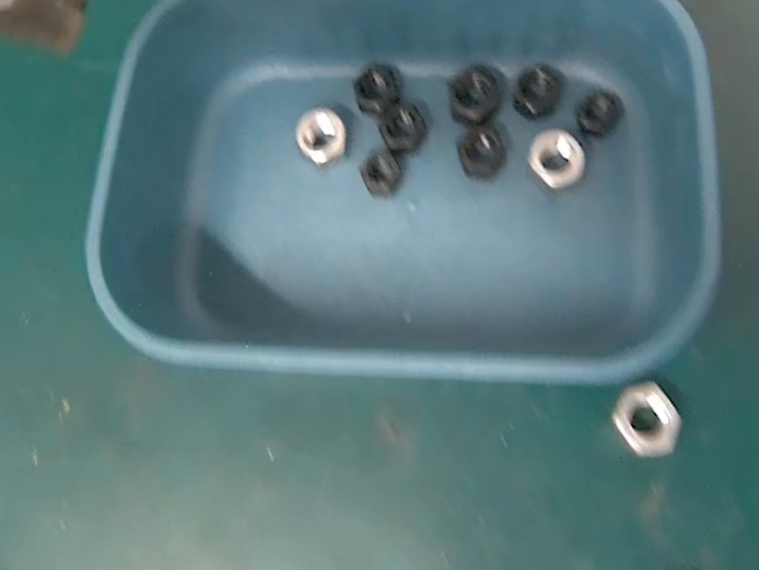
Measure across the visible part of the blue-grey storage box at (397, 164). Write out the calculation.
Real size: about 25.4 cm
Edges: (102, 153), (718, 177)
Size in the image = sqrt((718 - 102)^2 + (177 - 153)^2) = 616 px
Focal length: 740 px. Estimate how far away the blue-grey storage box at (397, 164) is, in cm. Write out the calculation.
Depth = focal length * real size / size in the image = 740 * 25.4 / 616 = 30.5 cm
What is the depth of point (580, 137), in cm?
36.3
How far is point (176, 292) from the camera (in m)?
0.35
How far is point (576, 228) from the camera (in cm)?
34.9
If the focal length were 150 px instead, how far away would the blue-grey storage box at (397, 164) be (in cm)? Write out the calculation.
Depth = focal length * real size / size in the image = 150 * 25.4 / 616 = 6.2 cm
